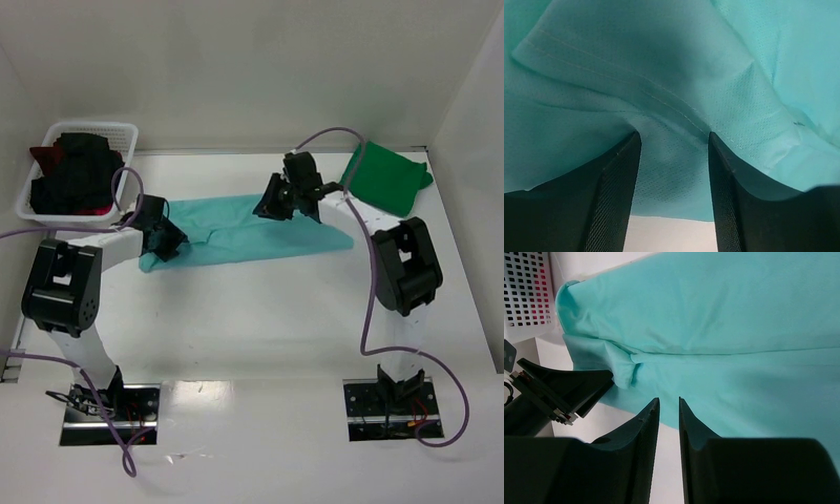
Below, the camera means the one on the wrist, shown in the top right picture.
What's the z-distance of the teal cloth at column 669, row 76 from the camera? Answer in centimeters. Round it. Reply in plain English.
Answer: It's roughly 13 cm from the lens.
